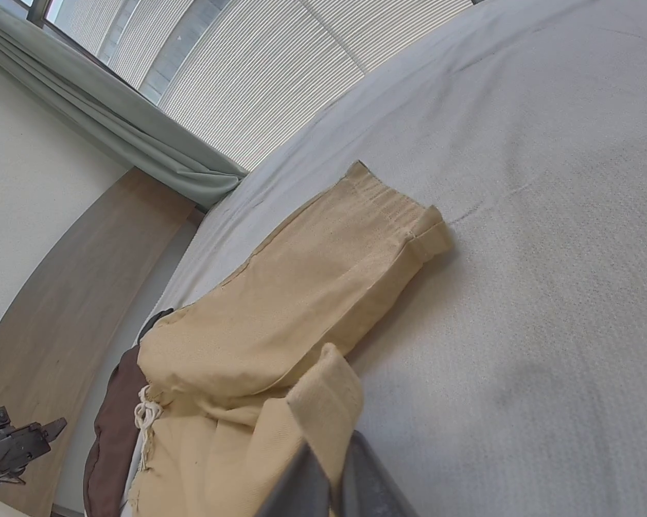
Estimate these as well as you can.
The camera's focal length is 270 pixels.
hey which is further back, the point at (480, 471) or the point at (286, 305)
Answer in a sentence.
Seen from the camera, of the point at (480, 471) and the point at (286, 305) the further one is the point at (286, 305).
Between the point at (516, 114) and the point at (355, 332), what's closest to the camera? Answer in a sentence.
Of the point at (516, 114) and the point at (355, 332), the camera is closer to the point at (355, 332).
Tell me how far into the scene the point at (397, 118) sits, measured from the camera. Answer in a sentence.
The point at (397, 118) is at a depth of 35.2 centimeters.
